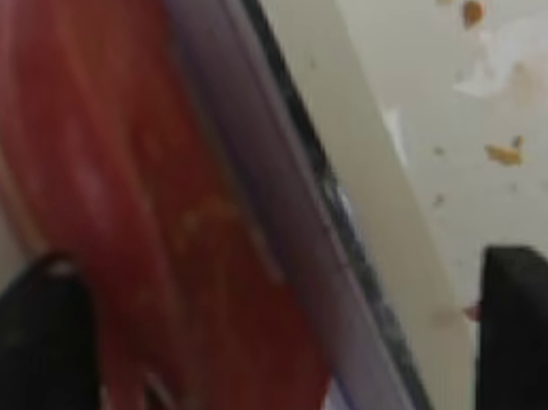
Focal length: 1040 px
how far between the spot at pixel x=234, y=332 and the spot at pixel x=374, y=277
(Unit: cm) ~4.8 cm
Which has more distance from the camera: the spot at pixel x=519, y=126 or the spot at pixel x=132, y=326? The spot at pixel x=519, y=126 is the farther one.
Is the distance from the camera to the spot at pixel x=294, y=126 smaller than the distance from the camera to the spot at pixel x=24, y=311? (yes/no) no
Compute the depth of the spot at pixel x=234, y=332 in camera coordinates. (Unit: cm) I'd say 14.0 cm.
